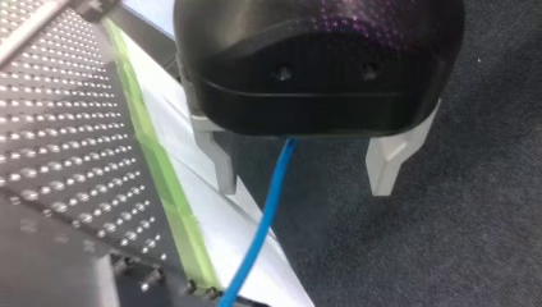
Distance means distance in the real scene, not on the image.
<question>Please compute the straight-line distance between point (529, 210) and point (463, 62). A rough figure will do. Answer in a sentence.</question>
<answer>Going straight from point (529, 210) to point (463, 62) covers 308 mm.</answer>
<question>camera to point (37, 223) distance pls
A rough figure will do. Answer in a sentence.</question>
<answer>Point (37, 223) lies at roughly 219 mm from the camera.</answer>
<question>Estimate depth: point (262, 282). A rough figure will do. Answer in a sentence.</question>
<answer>The camera is separated from point (262, 282) by 463 mm.</answer>
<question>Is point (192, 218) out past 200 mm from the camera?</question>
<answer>yes</answer>
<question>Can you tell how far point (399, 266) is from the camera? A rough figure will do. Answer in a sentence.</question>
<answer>Point (399, 266) lies at roughly 584 mm from the camera.</answer>
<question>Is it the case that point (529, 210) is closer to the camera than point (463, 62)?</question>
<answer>yes</answer>
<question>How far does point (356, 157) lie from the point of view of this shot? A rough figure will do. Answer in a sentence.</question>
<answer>Along the camera's viewing axis, point (356, 157) is 737 mm out.</answer>
